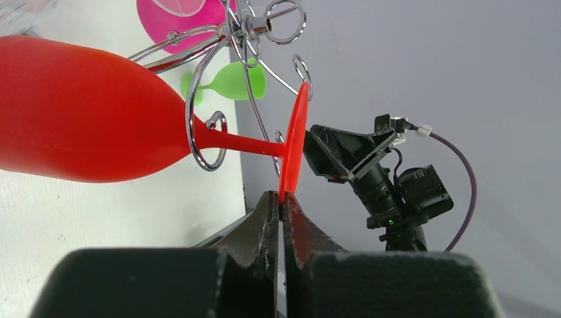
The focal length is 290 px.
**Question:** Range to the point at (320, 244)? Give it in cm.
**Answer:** 7.9

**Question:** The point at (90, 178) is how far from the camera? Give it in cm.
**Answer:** 14.3

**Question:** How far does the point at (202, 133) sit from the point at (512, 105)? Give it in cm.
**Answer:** 80.4

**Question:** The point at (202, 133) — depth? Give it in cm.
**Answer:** 15.7

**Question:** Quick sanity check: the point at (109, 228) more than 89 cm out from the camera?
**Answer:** no

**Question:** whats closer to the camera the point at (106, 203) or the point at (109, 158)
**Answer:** point at (109, 158)

